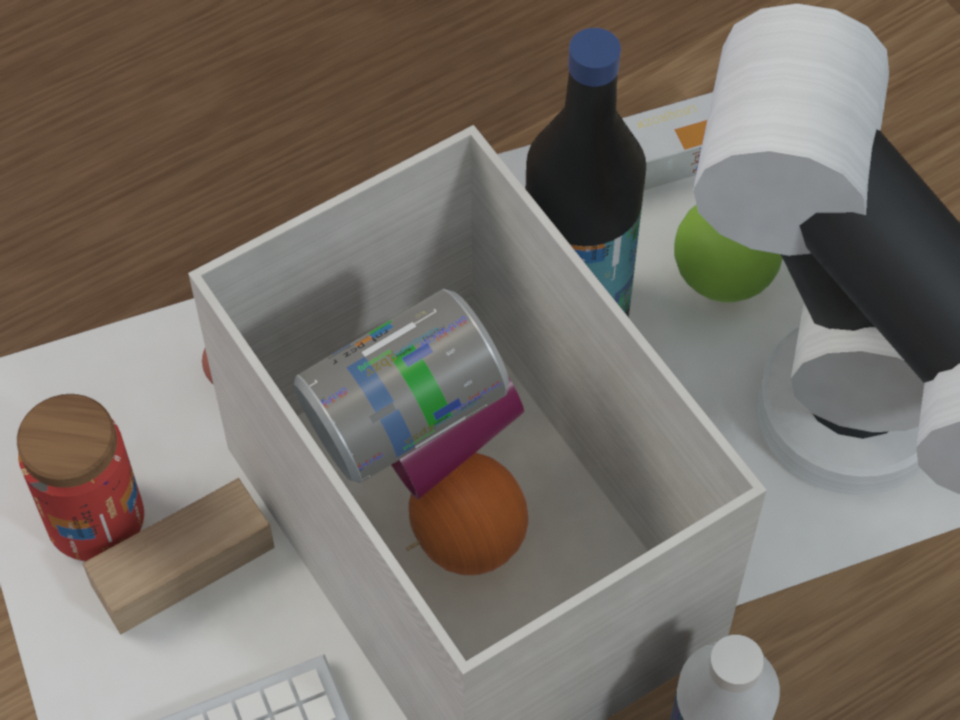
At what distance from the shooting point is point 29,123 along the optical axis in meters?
2.350

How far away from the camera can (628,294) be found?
1396mm

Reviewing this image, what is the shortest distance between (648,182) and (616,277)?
17.3cm

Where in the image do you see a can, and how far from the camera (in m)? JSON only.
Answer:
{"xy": [402, 385], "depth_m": 1.190}

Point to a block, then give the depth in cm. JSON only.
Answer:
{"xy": [179, 555], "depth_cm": 132.5}

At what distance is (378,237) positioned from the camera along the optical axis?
129.7 centimetres

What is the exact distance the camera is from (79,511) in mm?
1292

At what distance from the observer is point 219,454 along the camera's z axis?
4.601 ft

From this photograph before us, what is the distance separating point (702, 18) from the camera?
2.428 m

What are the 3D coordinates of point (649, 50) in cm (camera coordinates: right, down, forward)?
(19.8, -36.1, 240.3)

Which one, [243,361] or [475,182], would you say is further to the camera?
[475,182]

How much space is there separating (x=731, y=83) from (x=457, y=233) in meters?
0.263

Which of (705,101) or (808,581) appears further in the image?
(705,101)

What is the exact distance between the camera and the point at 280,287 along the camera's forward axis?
1275mm

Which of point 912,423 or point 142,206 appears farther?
point 142,206

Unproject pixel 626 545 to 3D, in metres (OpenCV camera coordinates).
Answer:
(0.097, 0.123, 1.364)

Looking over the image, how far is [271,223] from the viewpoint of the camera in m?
2.280

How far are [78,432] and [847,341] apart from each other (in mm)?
476

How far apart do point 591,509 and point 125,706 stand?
330 mm
